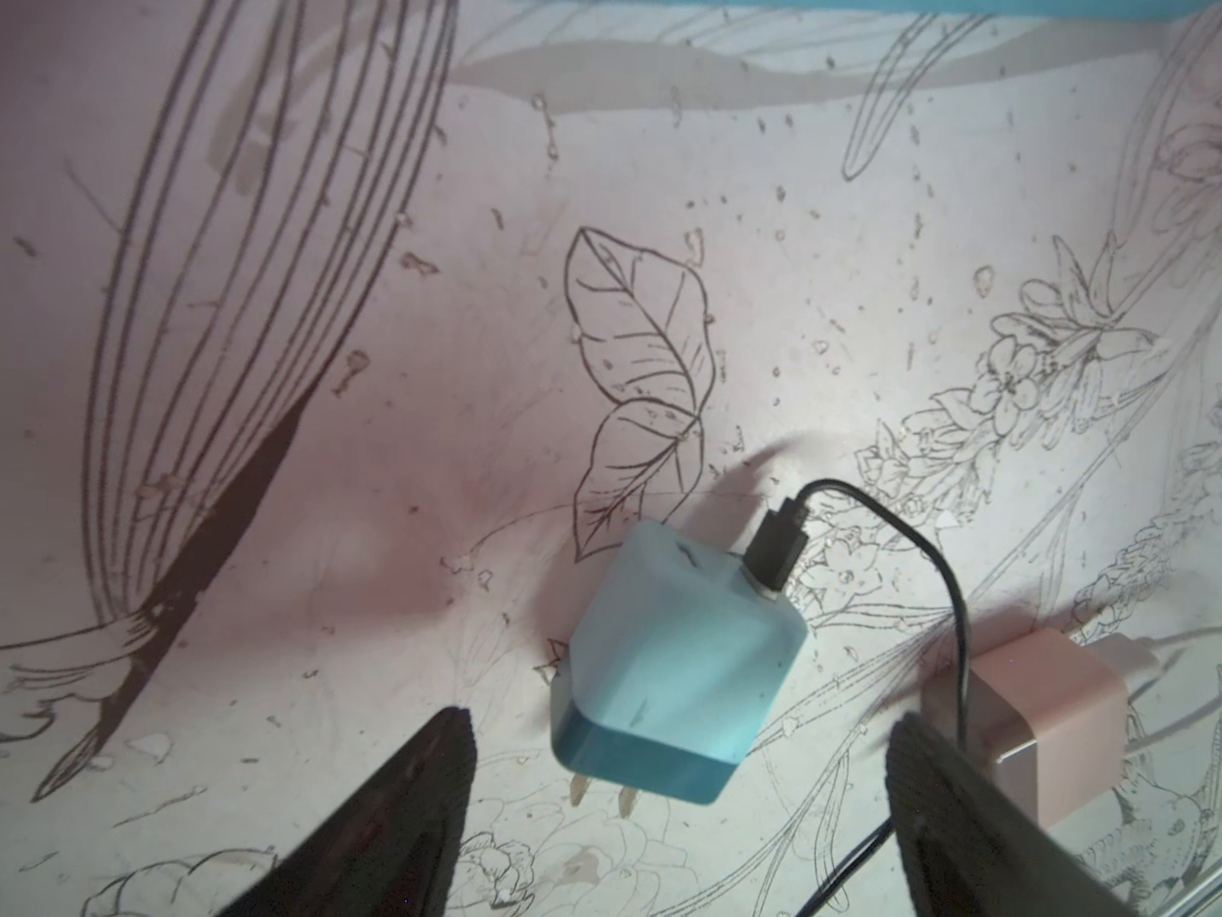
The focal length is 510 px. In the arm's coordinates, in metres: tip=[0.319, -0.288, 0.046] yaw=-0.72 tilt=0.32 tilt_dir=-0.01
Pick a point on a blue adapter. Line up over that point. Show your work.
Blue adapter: pixel (673, 675)
Spot straight below the gripper: (675, 710)
Gap right in the image ~ -0.001 m
Gap up in the image ~ 0.007 m
Image right, in the arm's axes = (cos(yaw), sin(yaw)) = (cos(-0.72), sin(-0.72)) = (0.752, -0.659)
Image up, in the arm's axes = (-sin(yaw), cos(yaw)) = (0.659, 0.752)
Move = gap right * image right + gap up * image up = -0.001 * (0.752, -0.659) + 0.007 * (0.659, 0.752) = (0.004, 0.006) m
Target = tip + move = (0.319, -0.288) + (0.004, 0.006) = (0.323, -0.282) m
Length of the move = sqrt(0.004**2 + 0.006**2) = 0.007 m
Already lined up (within 0.02 m)? 0.007 < 0.02, so yes
